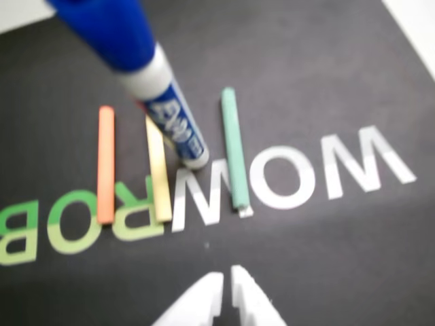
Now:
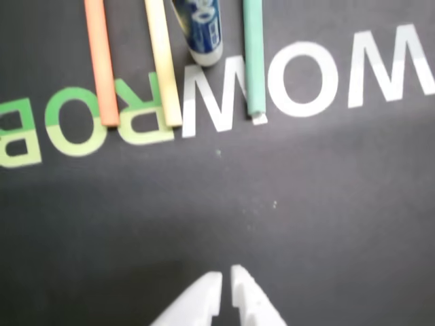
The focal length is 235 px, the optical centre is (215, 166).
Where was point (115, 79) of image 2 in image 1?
[115, 182]
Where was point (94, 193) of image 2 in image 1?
[80, 295]
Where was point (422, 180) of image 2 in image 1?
[424, 272]
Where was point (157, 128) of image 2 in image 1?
[148, 224]
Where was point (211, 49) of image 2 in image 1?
[196, 157]
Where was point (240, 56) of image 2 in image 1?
[224, 159]
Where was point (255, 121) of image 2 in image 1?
[242, 214]
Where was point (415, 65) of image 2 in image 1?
[386, 158]
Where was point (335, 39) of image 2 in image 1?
[305, 142]
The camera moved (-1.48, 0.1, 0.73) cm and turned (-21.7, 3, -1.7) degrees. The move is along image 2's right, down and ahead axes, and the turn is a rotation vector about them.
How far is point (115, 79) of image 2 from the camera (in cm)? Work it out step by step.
In image 1: (115, 182)
Lens distortion: small
Corrected for the turn = (115, 182) rotated by (21.7, -3, 1.7) degrees = (95, 86)
Disparity in x = 95 − 115 = -20 px
Pixels from centre = 95 − 215 = -120 px
Depth = (focal length × move right − pixels from centre × move ahead) / disparity = (235 × (-1.48) − (-120) × 0.73) / (-20) = (-347.8 − (-87.6)) / (-20) = -260.2 / (-20) = 13.0 cm
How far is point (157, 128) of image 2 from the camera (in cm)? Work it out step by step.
In image 1: (148, 224)
Lens distortion: small
Corrected for the turn = (148, 224) rotated by (21.7, -3, 1.7) degrees = (135, 132)
Disparity in x = 135 − 157 = -22 px
Pixels from centre = 135 − 215 = -80 px
Depth = (focal length × move right − pixels from centre × move ahead) / disparity = (235 × (-1.48) − (-80) × 0.73) / (-22) = (-347.8 − (-58.4)) / (-22) = -289.4 / (-22) = 13.2 cm
